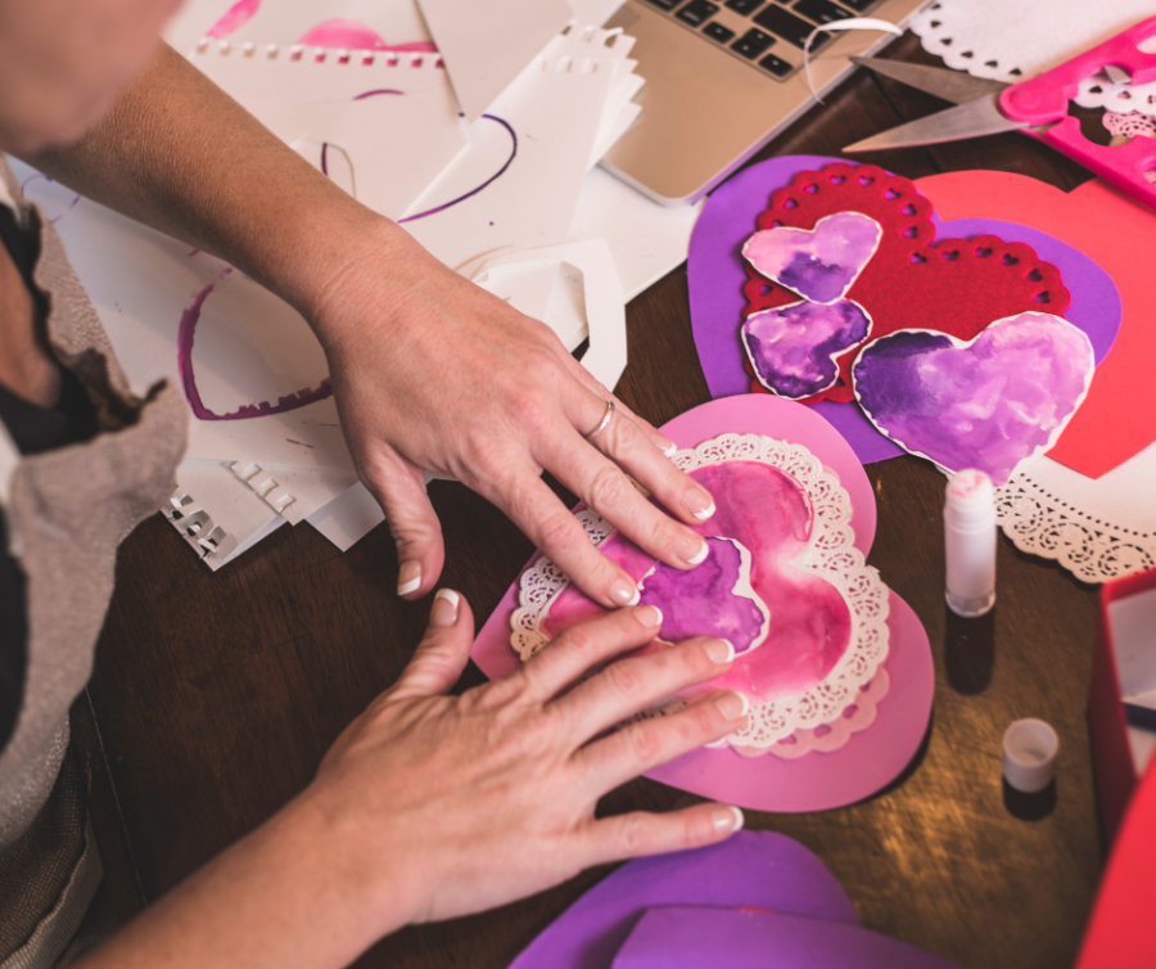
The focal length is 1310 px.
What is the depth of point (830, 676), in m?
0.481
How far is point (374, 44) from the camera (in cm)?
70.6
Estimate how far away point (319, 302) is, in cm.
54.4
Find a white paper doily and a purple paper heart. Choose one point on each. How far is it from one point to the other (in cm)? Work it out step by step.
White paper doily: at (816, 558), depth ≈ 50.8 cm
Purple paper heart: at (978, 390), depth ≈ 53.0 cm
Difference across the image ≈ 9.6 cm
Depth difference = 53.0 - 50.8 = 2.2 cm
Distance = √(difference across the image² + depth difference²) = √(9.6² + 2.2²) = 9.8 cm
